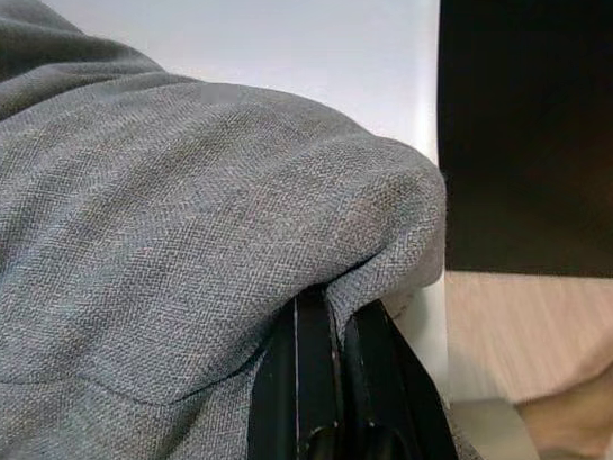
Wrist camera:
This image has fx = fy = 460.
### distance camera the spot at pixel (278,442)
6.7 centimeters

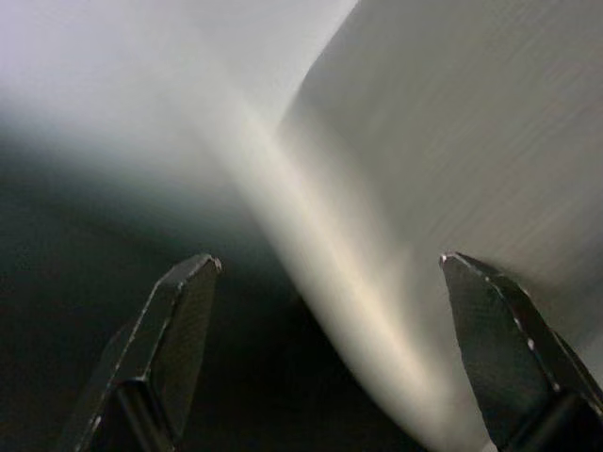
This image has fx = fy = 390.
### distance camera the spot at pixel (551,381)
6.5 centimeters

